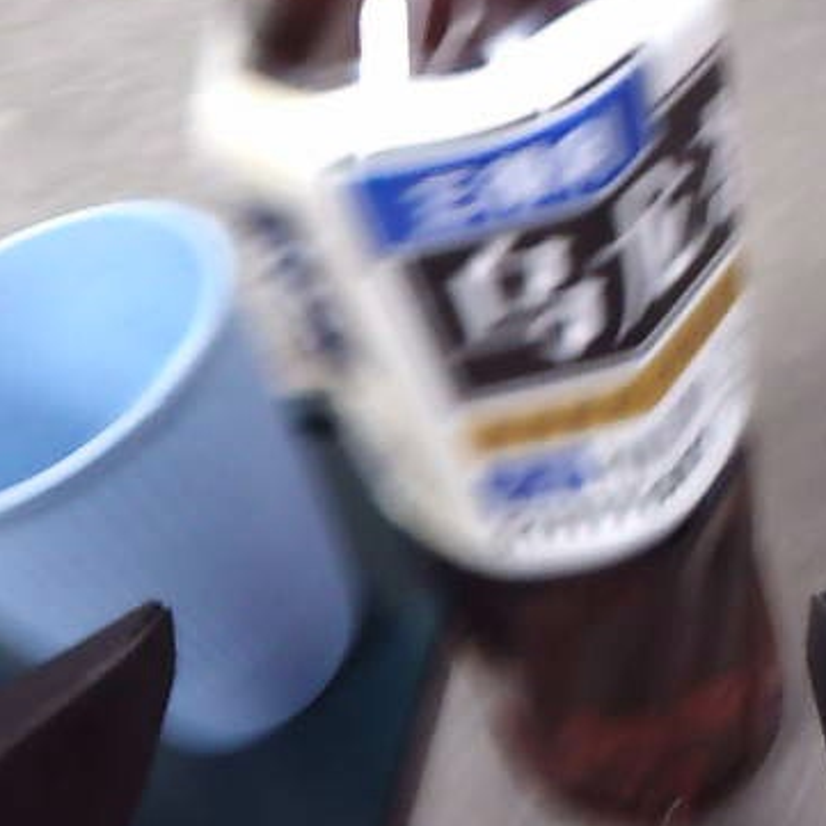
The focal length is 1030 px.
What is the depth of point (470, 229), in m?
0.11
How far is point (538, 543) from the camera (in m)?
0.15
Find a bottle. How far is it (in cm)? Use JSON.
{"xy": [463, 88], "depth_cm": 10.2}
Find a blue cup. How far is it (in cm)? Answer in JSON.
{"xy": [46, 374], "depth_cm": 23.9}
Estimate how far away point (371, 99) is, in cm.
10.5
